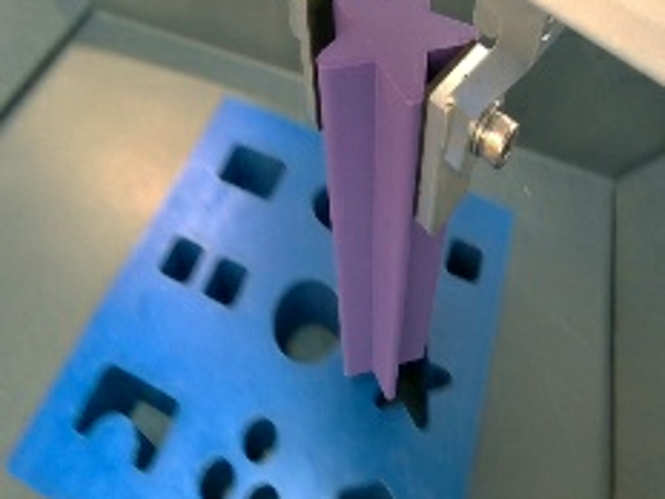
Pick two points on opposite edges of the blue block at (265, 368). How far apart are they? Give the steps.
Real size ~ 23.0 cm
Edge pixels: (103, 302), (472, 453)
Size in the image = sqrt((472 - 103)**2 + (453 - 302)**2) = 399 px
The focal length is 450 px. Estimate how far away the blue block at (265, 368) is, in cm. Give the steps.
Distance = focal length * real size / size in the image = 450 * 23.0 / 399 = 25.9 cm
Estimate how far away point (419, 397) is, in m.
0.28
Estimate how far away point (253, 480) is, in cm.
23.4
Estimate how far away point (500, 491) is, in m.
0.28
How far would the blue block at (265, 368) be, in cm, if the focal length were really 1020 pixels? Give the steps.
Distance = focal length * real size / size in the image = 1020 * 23.0 / 399 = 58.8 cm
